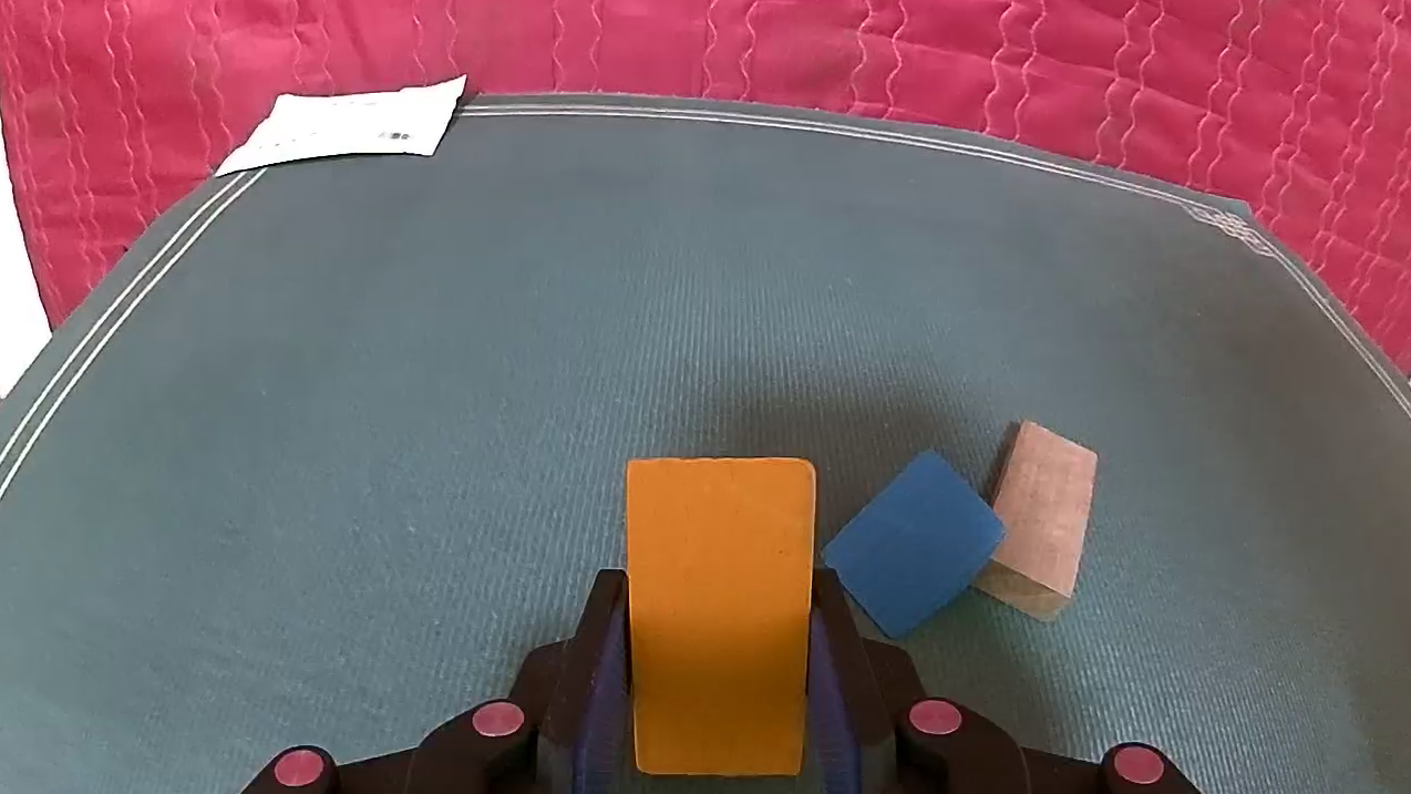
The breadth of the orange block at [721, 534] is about 29 mm.
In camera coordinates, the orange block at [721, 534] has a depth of 105 mm.
